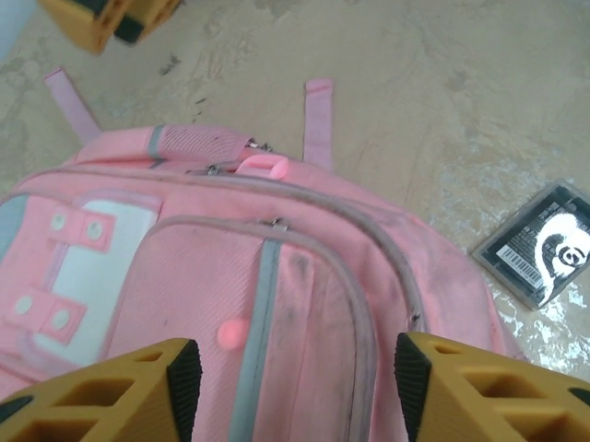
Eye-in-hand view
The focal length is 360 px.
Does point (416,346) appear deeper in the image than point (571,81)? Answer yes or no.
no
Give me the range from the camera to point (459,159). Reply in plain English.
Point (459,159) is at a depth of 12.0 inches.
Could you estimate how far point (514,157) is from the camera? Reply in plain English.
The depth of point (514,157) is 11.6 inches.
